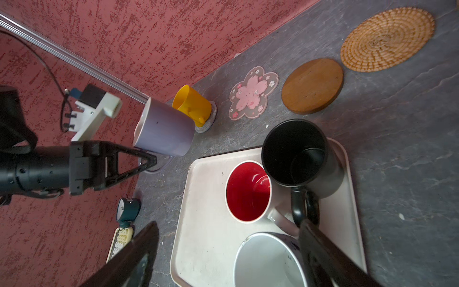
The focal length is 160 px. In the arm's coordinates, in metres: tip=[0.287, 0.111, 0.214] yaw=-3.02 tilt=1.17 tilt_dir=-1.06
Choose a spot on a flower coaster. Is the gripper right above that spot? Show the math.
Flower coaster: at (252, 93)
Where the gripper would land: (324, 242)
Error right in the picture ≈ -0.080 m
Error up in the picture ≈ 0.316 m
Picture right, in the arm's axes = (cos(yaw), sin(yaw)) = (cos(-3.02), sin(-3.02)) = (-0.993, -0.121)
Picture up, in the arm's axes = (-sin(yaw), cos(yaw)) = (0.121, -0.993)
Move = error right * picture right + error up * picture up = -0.080 * (-0.993, -0.121) + 0.316 * (0.121, -0.993) = (0.118, -0.304) m
Target = tip + move = (0.287, 0.111) + (0.118, -0.304) = (0.405, -0.193) m
Distance to move = sqrt(0.118^2 + (-0.304)^2) = 0.326 m
Lined up (within 0.02 m)? 0.326 >= 0.02, so no
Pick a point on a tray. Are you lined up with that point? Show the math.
Tray: at (206, 223)
Where the gripper would land: (324, 242)
Error right in the picture ≈ -0.239 m
Error up in the picture ≈ 0.037 m
Picture right, in the arm's axes = (cos(yaw), sin(yaw)) = (cos(-3.02), sin(-3.02)) = (-0.993, -0.121)
Picture up, in the arm's axes = (-sin(yaw), cos(yaw)) = (0.121, -0.993)
Move = error right * picture right + error up * picture up = -0.239 * (-0.993, -0.121) + 0.037 * (0.121, -0.993) = (0.242, -0.008) m
Target = tip + move = (0.287, 0.111) + (0.242, -0.008) = (0.529, 0.103) m
Distance to move = sqrt(0.242^2 + (-0.008)^2) = 0.242 m
Lined up (within 0.02 m)? 0.242 >= 0.02, so no
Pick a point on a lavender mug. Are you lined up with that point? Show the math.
Lavender mug: at (163, 129)
Where the gripper would land: (324, 242)
Error right in the picture ≈ -0.149 m
Error up in the picture ≈ 0.144 m
Picture right, in the arm's axes = (cos(yaw), sin(yaw)) = (cos(-3.02), sin(-3.02)) = (-0.993, -0.121)
Picture up, in the arm's axes = (-sin(yaw), cos(yaw)) = (0.121, -0.993)
Move = error right * picture right + error up * picture up = -0.149 * (-0.993, -0.121) + 0.144 * (0.121, -0.993) = (0.165, -0.125) m
Target = tip + move = (0.287, 0.111) + (0.165, -0.125) = (0.452, -0.014) m
Distance to move = sqrt(0.165^2 + (-0.125)^2) = 0.207 m
Lined up (within 0.02 m)? 0.207 >= 0.02, so no
